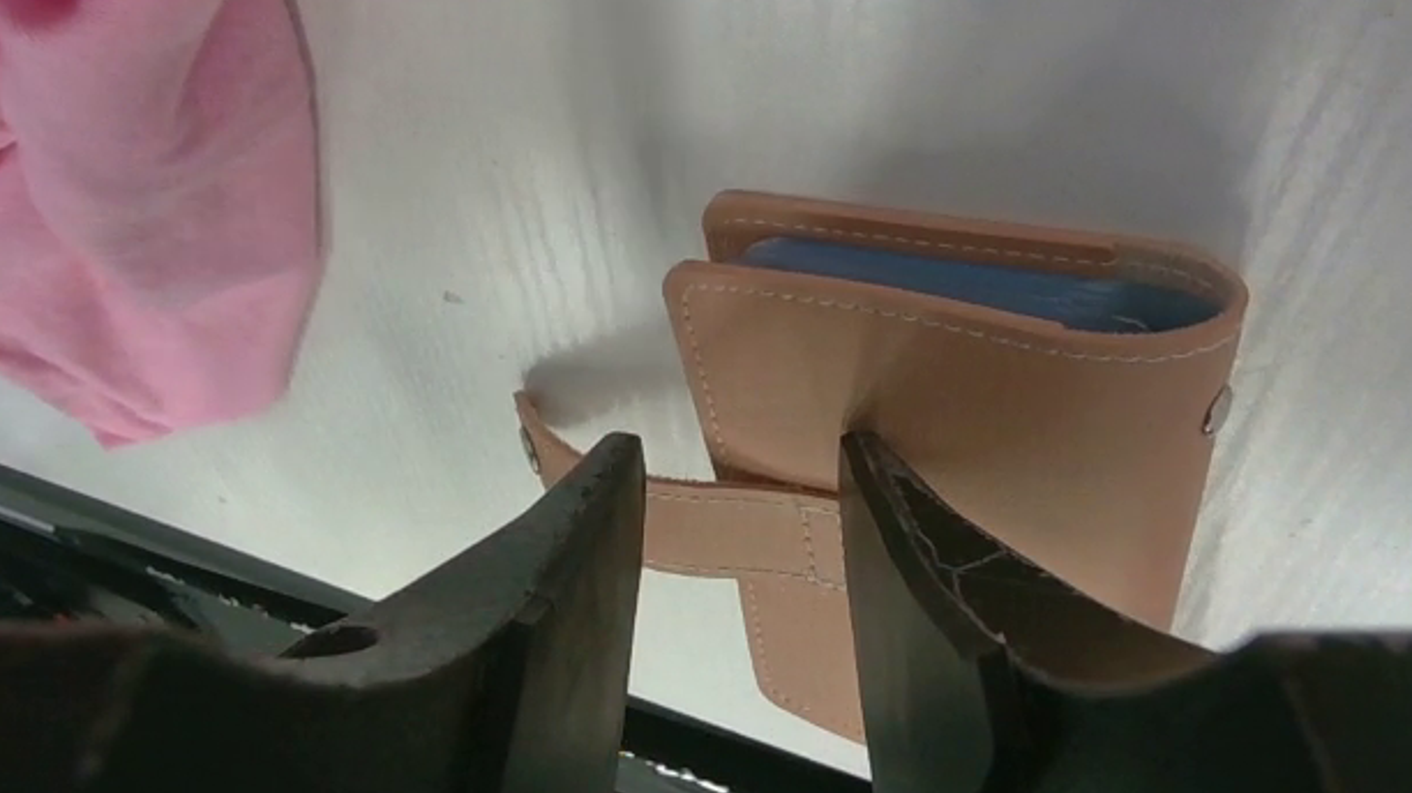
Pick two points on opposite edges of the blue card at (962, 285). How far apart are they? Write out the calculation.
Actual size ≈ 6.3 cm
Opposite edges: (743, 261), (1216, 314)
Size in pixels = √((1216 - 743)² + (314 - 261)²) = 476 px
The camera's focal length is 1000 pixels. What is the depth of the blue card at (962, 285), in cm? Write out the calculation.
Distance = focal length × actual size / size in pixels = 1000 × 6.3 / 476 = 13.2 cm
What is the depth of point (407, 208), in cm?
17.7
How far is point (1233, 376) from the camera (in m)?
0.14
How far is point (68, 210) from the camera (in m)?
0.15
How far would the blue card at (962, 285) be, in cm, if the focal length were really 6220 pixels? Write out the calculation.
Distance = focal length × actual size / size in pixels = 6220 × 6.3 / 476 = 82.3 cm
